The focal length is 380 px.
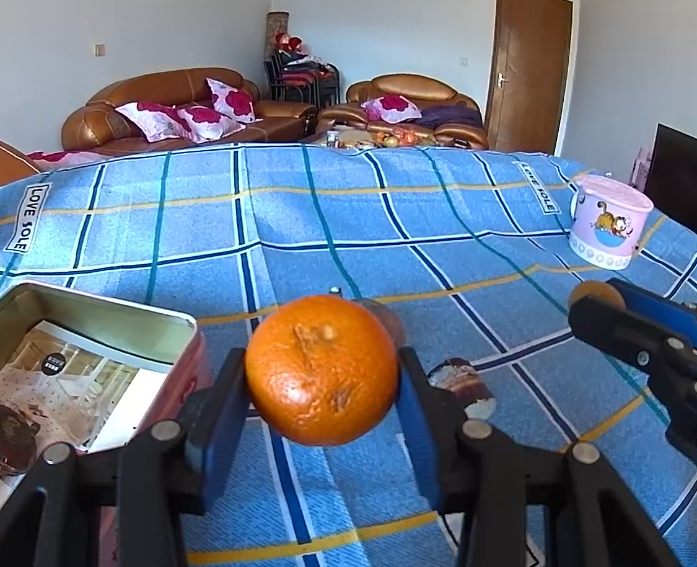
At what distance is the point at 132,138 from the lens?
1.86 metres

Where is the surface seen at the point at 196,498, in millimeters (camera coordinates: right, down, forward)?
(-30, 44, 64)

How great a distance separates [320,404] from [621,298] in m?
0.13

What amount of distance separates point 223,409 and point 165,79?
3.00 meters

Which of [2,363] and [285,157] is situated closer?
[2,363]

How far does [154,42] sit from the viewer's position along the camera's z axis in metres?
2.25

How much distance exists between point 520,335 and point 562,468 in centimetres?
19.8

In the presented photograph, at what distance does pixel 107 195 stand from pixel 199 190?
0.10 metres

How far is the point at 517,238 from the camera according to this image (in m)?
0.39

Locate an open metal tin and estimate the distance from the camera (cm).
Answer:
(23, 309), 18.4 cm

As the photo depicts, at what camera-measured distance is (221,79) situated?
110.29 inches

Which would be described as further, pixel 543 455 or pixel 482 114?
pixel 482 114

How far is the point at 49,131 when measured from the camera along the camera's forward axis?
1675 millimetres

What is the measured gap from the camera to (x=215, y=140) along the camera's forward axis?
2.19m

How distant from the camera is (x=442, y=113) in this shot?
314.0 centimetres

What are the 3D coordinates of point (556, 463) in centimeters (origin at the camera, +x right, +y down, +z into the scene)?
(4.9, 4.2, 7.1)

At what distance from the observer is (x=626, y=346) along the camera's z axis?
0.355ft

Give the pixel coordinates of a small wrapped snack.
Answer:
(463,386)

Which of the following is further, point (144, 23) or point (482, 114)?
point (482, 114)

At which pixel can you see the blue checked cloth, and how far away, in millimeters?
[271, 222], 338 millimeters
